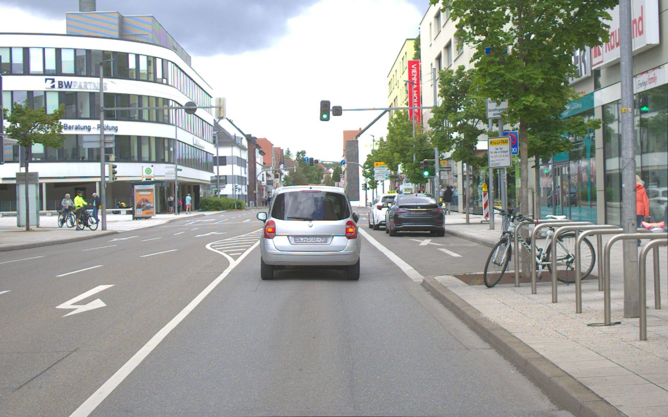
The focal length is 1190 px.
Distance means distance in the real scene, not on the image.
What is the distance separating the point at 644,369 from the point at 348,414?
2.54 m

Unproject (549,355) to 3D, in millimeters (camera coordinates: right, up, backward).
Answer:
(1848, -1277, -10140)

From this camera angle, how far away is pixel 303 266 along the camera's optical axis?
61.8 ft

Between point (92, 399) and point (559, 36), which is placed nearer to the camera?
point (92, 399)

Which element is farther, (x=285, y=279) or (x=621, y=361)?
(x=285, y=279)

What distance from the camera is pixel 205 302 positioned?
51.9 feet

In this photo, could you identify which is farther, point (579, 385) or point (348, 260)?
point (348, 260)

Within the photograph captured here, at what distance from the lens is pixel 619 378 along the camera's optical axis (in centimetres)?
875

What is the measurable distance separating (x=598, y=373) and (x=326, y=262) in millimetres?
10026

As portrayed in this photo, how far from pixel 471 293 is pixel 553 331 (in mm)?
4365

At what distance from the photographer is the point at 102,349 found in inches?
441

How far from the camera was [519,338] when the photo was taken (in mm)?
11203

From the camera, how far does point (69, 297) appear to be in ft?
56.6

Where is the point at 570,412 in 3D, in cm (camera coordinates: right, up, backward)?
(164, -143, -821)

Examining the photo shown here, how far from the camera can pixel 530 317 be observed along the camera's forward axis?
1289 centimetres

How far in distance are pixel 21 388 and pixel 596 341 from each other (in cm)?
509

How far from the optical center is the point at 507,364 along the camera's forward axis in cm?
1051

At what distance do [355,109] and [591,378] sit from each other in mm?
51688

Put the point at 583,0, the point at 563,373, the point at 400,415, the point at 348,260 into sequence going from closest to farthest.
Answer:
the point at 400,415 < the point at 563,373 < the point at 583,0 < the point at 348,260

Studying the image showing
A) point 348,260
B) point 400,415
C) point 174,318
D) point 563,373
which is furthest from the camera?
point 348,260

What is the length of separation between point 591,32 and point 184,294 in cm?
698

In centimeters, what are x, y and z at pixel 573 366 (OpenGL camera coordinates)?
(193, -129, -950)

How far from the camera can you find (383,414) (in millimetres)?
8139
